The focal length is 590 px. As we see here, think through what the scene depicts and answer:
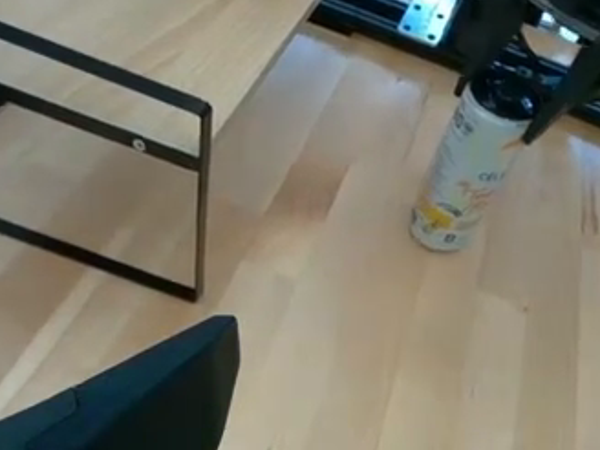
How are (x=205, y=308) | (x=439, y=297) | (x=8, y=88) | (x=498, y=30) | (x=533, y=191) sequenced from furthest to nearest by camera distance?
(x=533, y=191) > (x=439, y=297) > (x=205, y=308) > (x=498, y=30) > (x=8, y=88)

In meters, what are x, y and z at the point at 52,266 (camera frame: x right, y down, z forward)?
(-0.172, 0.029, 0.444)

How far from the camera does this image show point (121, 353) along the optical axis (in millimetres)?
408

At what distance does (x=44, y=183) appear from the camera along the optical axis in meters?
0.490

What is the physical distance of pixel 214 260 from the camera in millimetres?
466

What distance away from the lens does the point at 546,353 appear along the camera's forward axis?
0.453m

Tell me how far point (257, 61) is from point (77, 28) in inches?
4.24

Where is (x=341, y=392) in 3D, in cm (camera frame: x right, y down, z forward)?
(3.0, 11.7, 41.0)

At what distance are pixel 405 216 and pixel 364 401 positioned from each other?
0.183 metres

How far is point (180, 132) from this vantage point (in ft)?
1.112

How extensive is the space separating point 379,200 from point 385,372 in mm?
170

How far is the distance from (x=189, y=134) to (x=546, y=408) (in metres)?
0.320

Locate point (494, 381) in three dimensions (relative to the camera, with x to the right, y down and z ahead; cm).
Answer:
(14.8, 11.9, 43.1)

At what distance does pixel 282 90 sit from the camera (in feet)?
2.002

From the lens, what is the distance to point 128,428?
73mm

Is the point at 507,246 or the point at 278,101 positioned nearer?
the point at 507,246

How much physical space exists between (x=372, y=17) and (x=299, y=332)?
1.398 ft

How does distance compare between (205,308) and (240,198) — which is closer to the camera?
(205,308)

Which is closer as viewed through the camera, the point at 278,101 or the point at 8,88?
the point at 8,88

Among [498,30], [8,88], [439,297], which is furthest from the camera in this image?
[439,297]

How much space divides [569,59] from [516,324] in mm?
444

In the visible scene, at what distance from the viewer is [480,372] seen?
0.435 meters

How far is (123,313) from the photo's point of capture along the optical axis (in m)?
0.427
